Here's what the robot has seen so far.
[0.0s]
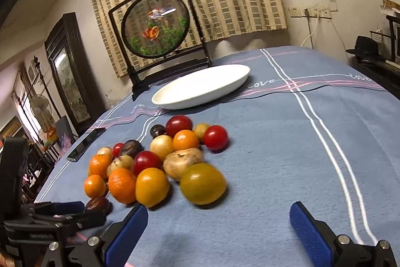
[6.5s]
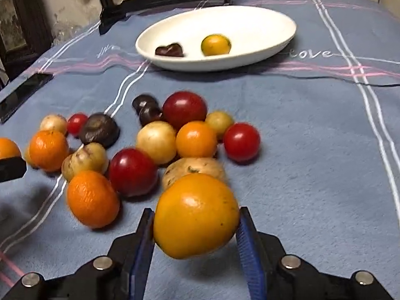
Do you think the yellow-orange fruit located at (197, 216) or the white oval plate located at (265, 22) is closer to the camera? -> The yellow-orange fruit.
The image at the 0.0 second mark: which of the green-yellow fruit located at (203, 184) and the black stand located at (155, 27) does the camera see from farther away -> The black stand.
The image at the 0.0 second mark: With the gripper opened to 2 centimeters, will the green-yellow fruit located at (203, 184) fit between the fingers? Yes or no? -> No.
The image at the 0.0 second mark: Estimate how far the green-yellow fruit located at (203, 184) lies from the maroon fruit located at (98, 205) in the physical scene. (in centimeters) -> 14.7 centimeters.
